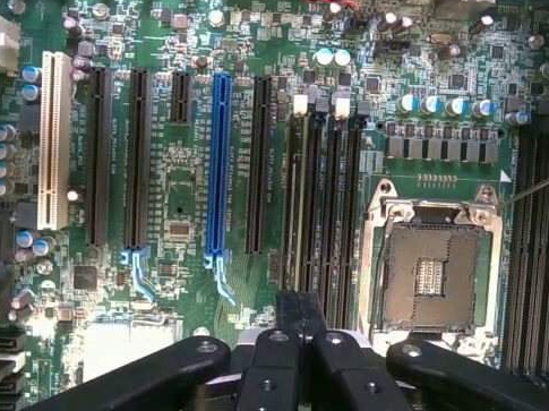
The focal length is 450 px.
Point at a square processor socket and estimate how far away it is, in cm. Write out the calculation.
Position in the image: (427, 272)
Opposite edges: (428, 331), (434, 225)
Size in pixels = sqrt((434 - 428)**2 + (331 - 225)**2) = 106 px
Actual size ~ 5.7 cm
Depth = focal length * actual size / size in pixels = 450 * 5.7 / 106 = 24.2 cm
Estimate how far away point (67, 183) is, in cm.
22.0
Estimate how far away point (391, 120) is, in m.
0.232
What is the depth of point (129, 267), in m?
0.228
